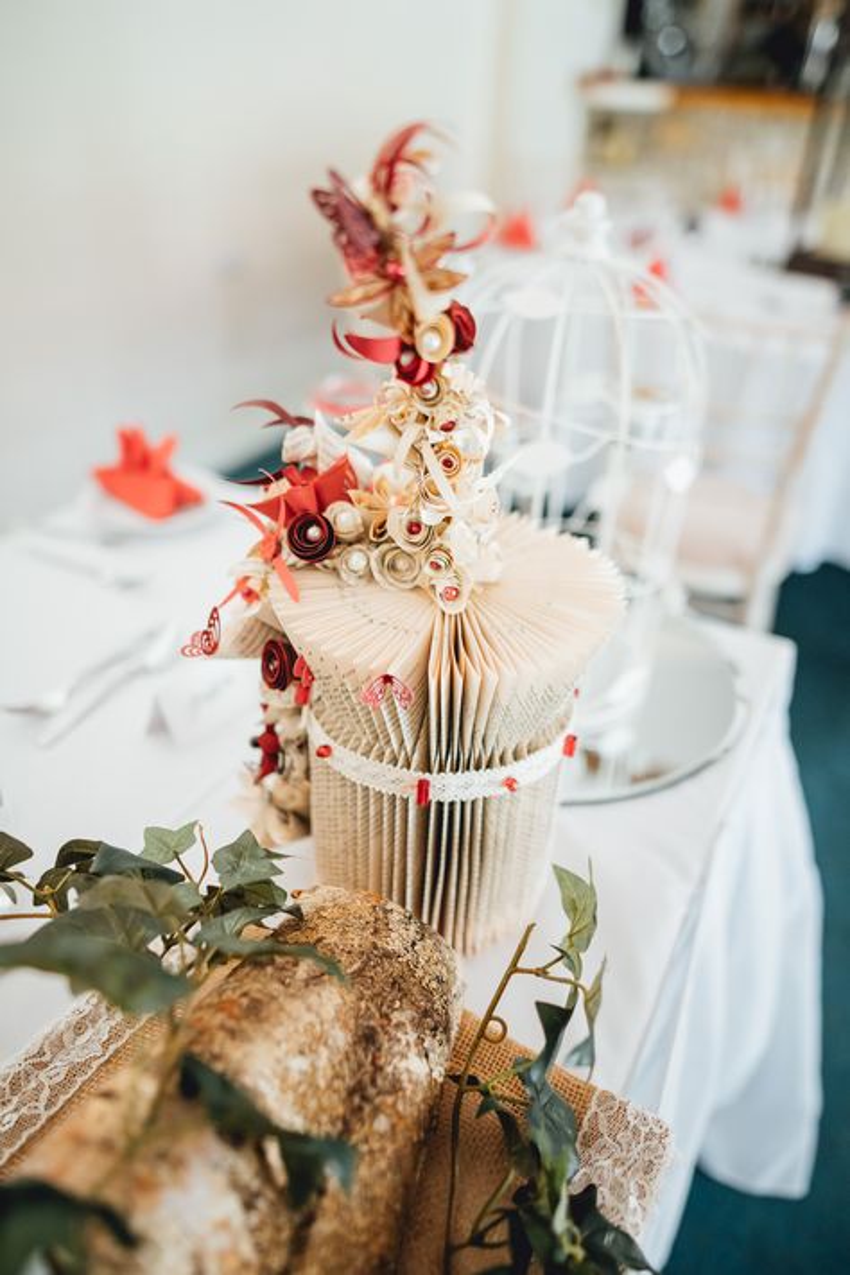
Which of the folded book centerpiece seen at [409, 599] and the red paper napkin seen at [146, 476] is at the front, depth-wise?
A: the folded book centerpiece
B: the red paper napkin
A
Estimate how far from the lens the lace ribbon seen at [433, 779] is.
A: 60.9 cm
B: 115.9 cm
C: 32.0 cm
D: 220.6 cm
A
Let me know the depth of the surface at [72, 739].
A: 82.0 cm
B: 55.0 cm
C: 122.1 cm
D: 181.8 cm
A
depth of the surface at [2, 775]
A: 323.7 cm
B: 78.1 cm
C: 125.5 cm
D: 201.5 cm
B
